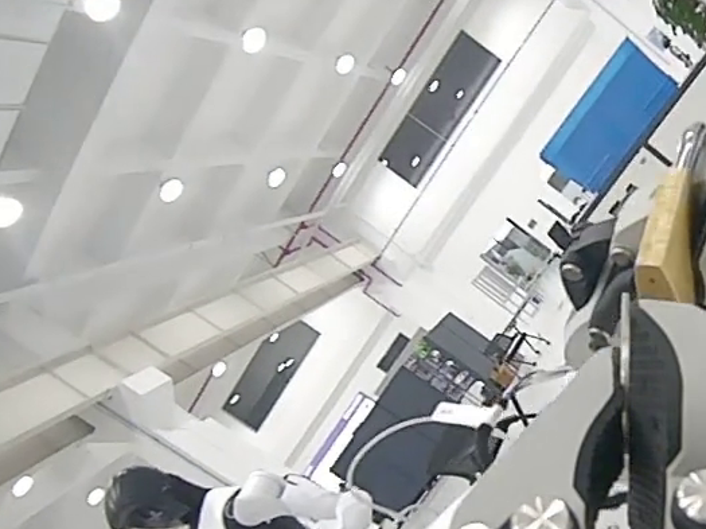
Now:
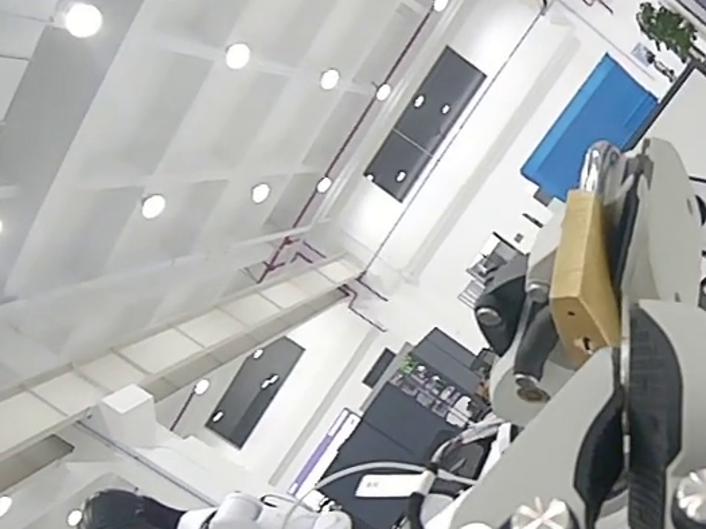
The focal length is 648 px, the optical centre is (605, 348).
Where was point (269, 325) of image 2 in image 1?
[285, 309]
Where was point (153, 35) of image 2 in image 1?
[171, 19]
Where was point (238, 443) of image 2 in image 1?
[255, 426]
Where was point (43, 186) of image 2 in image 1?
[64, 170]
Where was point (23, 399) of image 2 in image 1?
[44, 380]
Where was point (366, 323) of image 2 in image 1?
[380, 308]
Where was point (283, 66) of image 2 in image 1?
[298, 50]
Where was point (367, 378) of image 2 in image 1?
[382, 363]
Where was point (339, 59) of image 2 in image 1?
[354, 44]
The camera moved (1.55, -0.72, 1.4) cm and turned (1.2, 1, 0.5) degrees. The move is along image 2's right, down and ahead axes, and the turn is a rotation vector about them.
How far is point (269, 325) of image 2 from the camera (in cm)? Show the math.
In image 1: (285, 309)
Lens distortion: too large to triangulate
Estimated depth ≈ 602.0 cm
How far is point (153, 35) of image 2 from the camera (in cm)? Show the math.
In image 1: (171, 19)
Lens distortion: too large to triangulate
Estimated depth ≈ 373.6 cm
